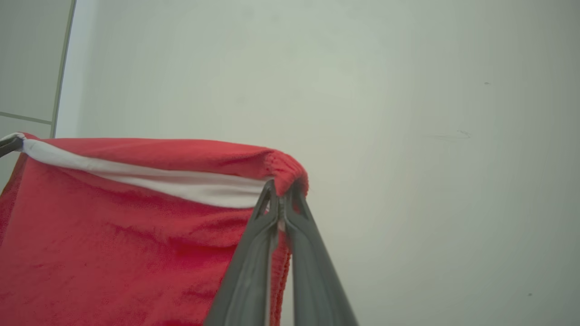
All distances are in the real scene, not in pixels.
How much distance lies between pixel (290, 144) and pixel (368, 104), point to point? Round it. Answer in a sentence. That's roughly 20 cm.
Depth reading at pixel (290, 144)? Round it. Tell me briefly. 55 cm or so.
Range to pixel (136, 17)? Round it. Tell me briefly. 67 cm, roughly.
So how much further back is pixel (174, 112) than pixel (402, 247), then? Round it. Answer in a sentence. I'd say 15 cm.
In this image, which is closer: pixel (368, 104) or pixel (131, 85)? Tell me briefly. Closer: pixel (368, 104)
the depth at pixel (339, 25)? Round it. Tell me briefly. About 52 cm from the camera.
